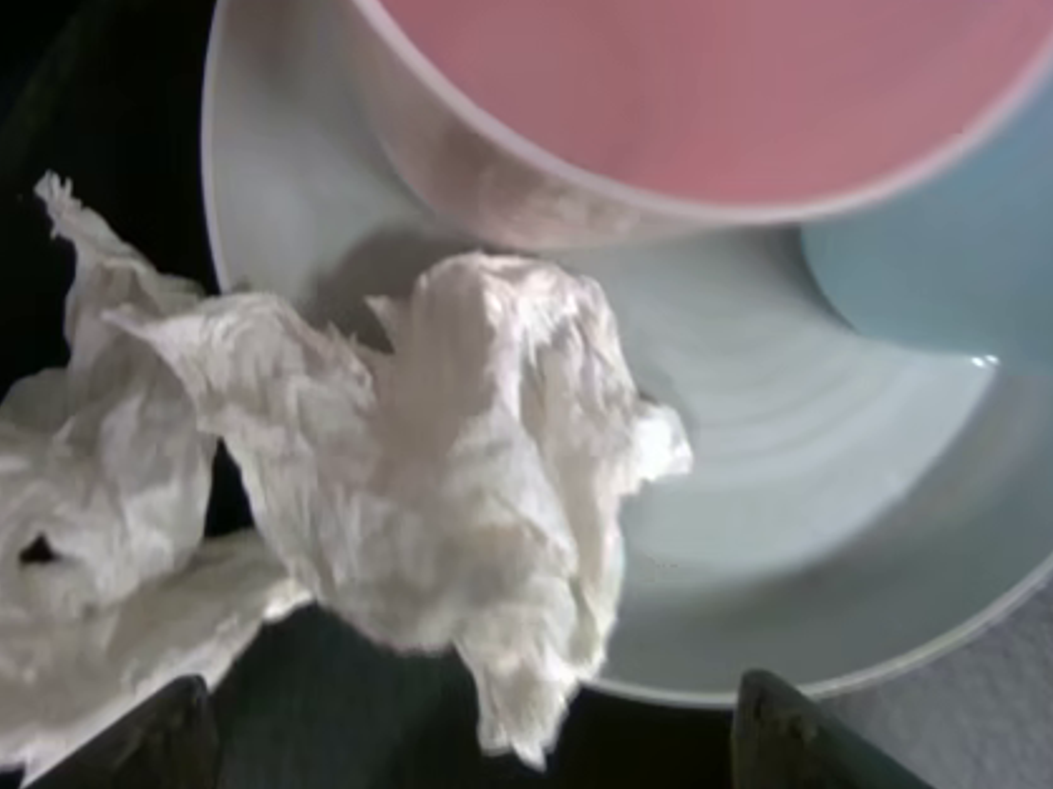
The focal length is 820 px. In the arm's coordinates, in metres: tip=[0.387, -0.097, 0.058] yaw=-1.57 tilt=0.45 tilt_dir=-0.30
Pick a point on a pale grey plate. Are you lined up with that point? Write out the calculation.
Pale grey plate: at (895, 492)
Going straight down, the gripper lands at: (461, 681)
Offset right in the image ≈ 0.096 m
Offset up in the image ≈ 0.020 m
Image right, in the arm's axes = (cos(yaw), sin(yaw)) = (cos(-1.57), sin(-1.57)) = (0.001, -1.000)
Image up, in the arm's axes = (-sin(yaw), cos(yaw)) = (1.000, 0.001)
Move = offset right * image right + offset up * image up = 0.096 * (0.001, -1.000) + 0.020 * (1.000, 0.001) = (0.020, -0.096) m
New position = tip + move = (0.387, -0.097) + (0.020, -0.096) = (0.407, -0.193) m
Distance to move = sqrt(0.020^2 + (-0.096)^2) = 0.098 m
Lined up (within 0.02 m)? 0.098 >= 0.02, so no
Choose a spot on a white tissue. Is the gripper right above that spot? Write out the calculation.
White tissue: at (442, 460)
Going straight down, the gripper lands at: (461, 681)
Offset right in the image ≈ -0.003 m
Offset up in the image ≈ 0.029 m
Image right, in the arm's axes = (cos(yaw), sin(yaw)) = (cos(-1.57), sin(-1.57)) = (0.001, -1.000)
Image up, in the arm's axes = (-sin(yaw), cos(yaw)) = (1.000, 0.001)
Move = offset right * image right + offset up * image up = -0.003 * (0.001, -1.000) + 0.029 * (1.000, 0.001) = (0.029, 0.003) m
New position = tip + move = (0.387, -0.097) + (0.029, 0.003) = (0.416, -0.094) m
Distance to move = sqrt(0.029^2 + 0.003^2) = 0.029 m
Lined up (within 0.02 m)? 0.029 >= 0.02, so no
